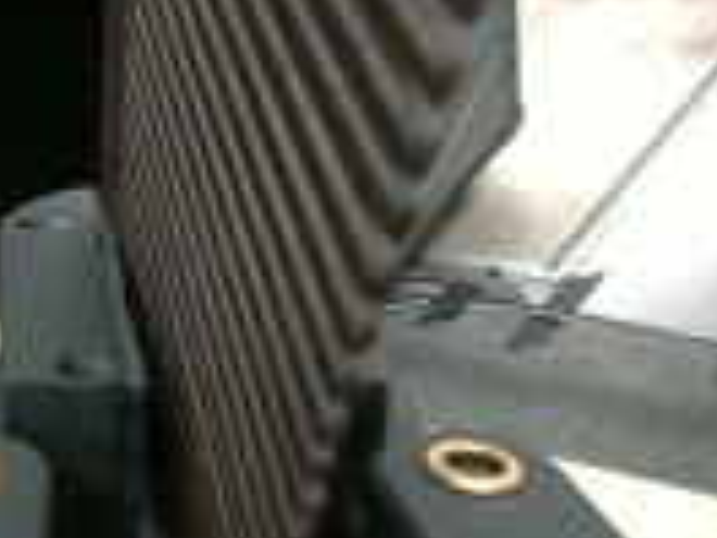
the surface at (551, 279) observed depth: 1.90m.
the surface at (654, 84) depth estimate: 2.48m.
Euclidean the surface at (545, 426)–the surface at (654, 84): 1.09m.
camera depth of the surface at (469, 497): 0.08m.
